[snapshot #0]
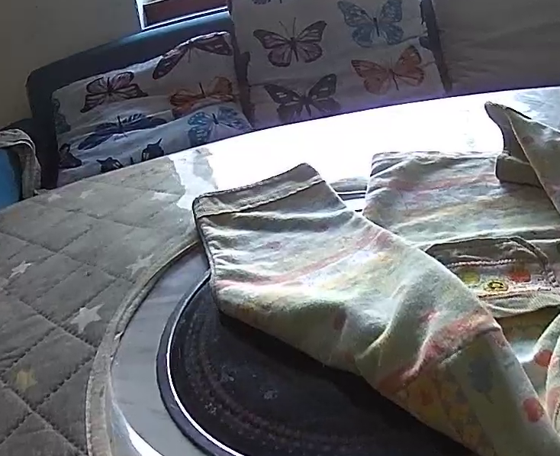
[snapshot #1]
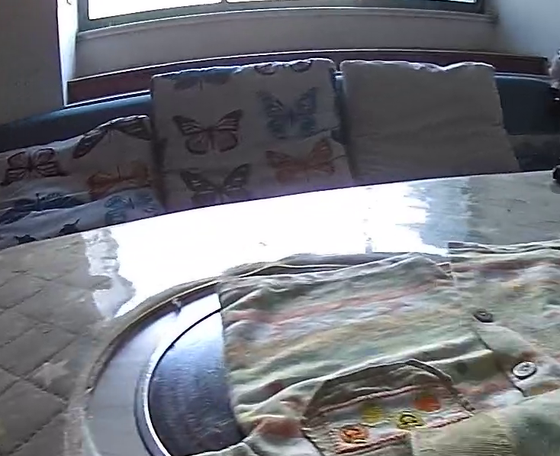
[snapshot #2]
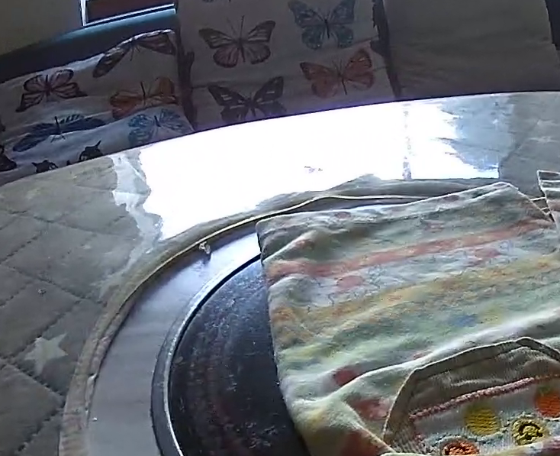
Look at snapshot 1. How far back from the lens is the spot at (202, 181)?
179.5 centimetres, roughly.
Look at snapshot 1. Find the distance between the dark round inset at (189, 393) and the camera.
Looks like 30.5 centimetres.
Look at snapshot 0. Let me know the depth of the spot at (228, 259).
It's roughly 36.8 centimetres from the lens.
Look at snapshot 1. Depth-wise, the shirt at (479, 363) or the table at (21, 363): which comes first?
The shirt.
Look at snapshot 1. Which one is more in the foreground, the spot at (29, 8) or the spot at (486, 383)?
The spot at (486, 383) is nearer.
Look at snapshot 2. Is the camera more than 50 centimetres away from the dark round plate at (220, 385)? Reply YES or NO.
NO
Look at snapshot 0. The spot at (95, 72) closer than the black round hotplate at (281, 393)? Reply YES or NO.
NO
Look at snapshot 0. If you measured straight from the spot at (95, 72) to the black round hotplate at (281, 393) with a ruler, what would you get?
It comes to 179.9 centimetres.
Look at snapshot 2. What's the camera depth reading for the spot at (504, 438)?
I'd estimate 17.5 centimetres.
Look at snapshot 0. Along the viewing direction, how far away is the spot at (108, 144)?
It's 164.9 centimetres away.
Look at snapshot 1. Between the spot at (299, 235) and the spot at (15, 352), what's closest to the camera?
The spot at (15, 352) is closest.
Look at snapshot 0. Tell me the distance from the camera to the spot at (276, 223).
Estimated at 40.9 centimetres.
